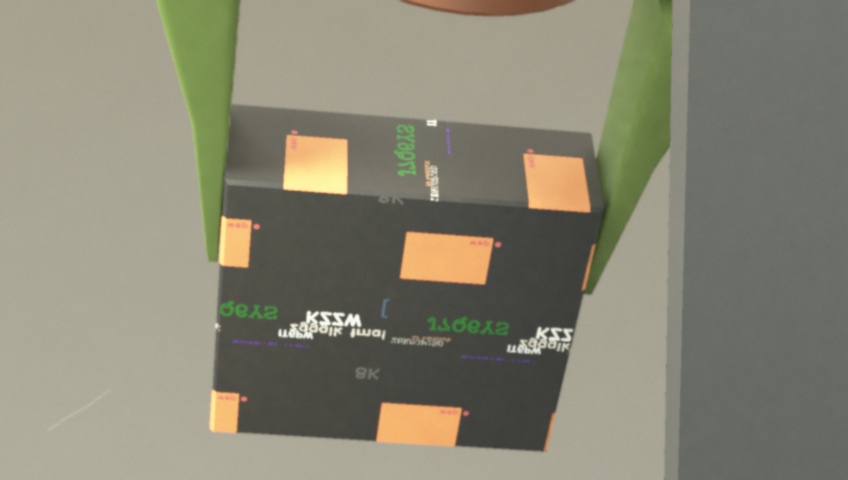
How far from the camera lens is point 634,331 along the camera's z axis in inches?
27.20

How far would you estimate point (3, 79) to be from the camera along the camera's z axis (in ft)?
2.822

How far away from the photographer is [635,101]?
0.352 m

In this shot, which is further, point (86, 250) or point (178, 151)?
point (178, 151)

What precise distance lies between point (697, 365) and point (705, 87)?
1.84 inches

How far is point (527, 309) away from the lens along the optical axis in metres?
0.382

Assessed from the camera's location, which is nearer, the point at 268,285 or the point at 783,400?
the point at 783,400

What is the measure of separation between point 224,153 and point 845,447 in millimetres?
153

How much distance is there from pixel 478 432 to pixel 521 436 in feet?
0.034

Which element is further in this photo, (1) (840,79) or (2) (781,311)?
(2) (781,311)

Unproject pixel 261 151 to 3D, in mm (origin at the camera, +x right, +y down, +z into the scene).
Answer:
(-34, -19, 366)

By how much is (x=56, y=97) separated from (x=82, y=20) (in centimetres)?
6.7

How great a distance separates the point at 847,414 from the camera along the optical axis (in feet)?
0.812

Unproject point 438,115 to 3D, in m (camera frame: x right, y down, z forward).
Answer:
(0.007, -0.058, 0.810)

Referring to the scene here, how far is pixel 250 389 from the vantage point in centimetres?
39.6

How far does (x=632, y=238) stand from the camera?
733 millimetres

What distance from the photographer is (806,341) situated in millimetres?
237
